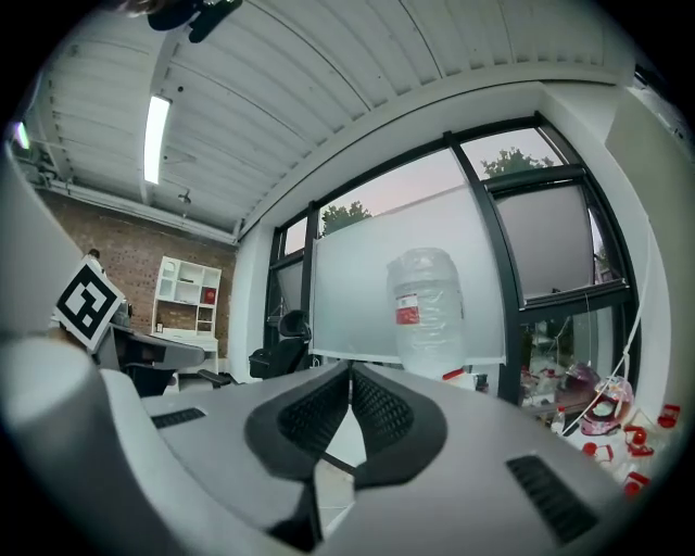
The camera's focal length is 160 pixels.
pixel (224, 176) z-depth: 1.6 meters
pixel (240, 147) z distance from camera: 1.3 meters
which nearer pixel (434, 312) vs pixel (332, 240): pixel (434, 312)
nearest to cam (pixel (433, 264)|pixel (281, 236)): pixel (433, 264)
camera depth of pixel (248, 299): 2.0 meters
distance between pixel (281, 236) and pixel (434, 312): 2.5 meters
d(pixel (248, 299), pixel (240, 147)): 1.9 meters
